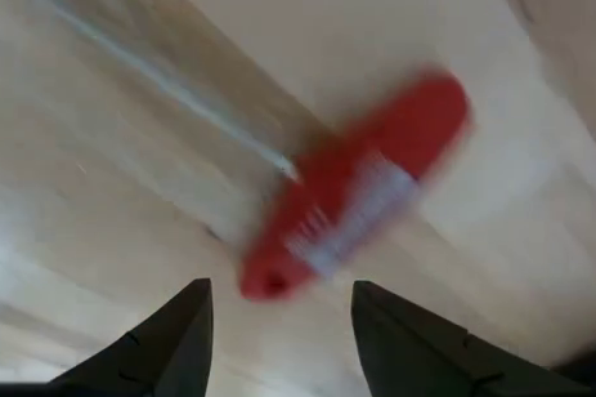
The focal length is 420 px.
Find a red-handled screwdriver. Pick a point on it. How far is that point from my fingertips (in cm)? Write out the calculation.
Where the fingertips would meet: pixel (287, 300), depth ~ 10.9 cm
Red-handled screwdriver: pixel (357, 188), depth ~ 10.7 cm
Ahead = object depth - fingertip depth = 10.7 - 10.9 = -0.2 cm
Right of the fingertips ~ 1.8 cm
Down from the fingertips ~ -2.9 cm
Total distance = sqrt(ahead**2 + right**2 + down**2) = sqrt((-0.2)**2 + 1.8**2 + (-2.9)**2) = 3.4 cm
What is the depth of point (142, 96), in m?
0.10
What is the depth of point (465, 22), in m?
0.10
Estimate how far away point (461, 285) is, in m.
0.15
